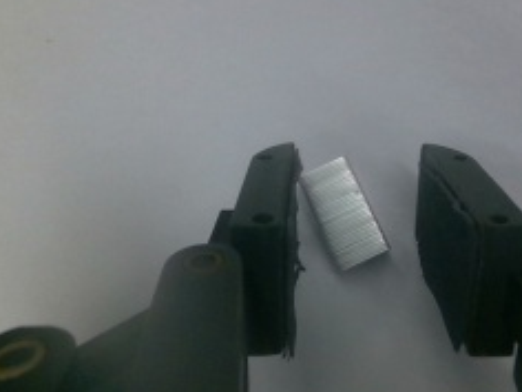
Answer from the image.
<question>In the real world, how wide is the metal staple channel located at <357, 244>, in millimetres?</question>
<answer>Around 12 mm.</answer>
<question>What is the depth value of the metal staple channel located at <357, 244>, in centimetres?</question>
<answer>Around 11.6 cm.</answer>
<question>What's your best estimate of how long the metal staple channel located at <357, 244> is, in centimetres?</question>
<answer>Around 2.5 cm.</answer>
